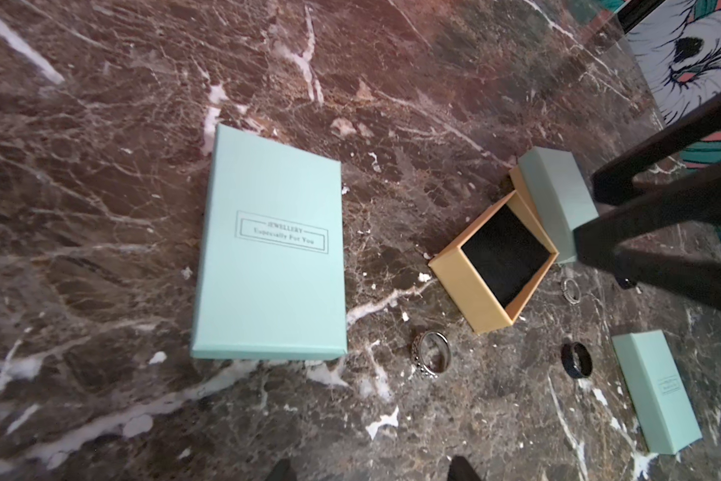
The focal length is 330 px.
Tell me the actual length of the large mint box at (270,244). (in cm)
Around 8.1 centimetres, longest side.
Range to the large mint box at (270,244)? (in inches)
Maybe 4.7 inches.
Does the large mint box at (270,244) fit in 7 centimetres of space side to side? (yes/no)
yes
